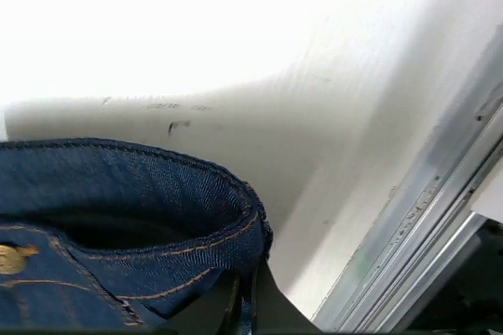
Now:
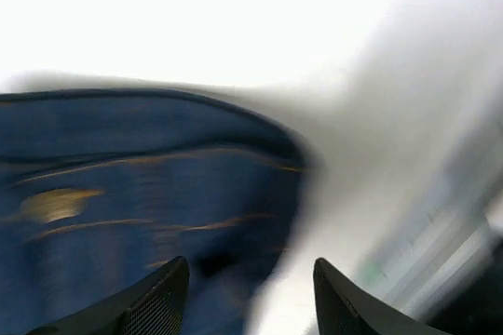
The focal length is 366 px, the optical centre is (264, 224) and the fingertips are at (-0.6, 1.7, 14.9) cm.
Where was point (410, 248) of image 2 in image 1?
[399, 238]
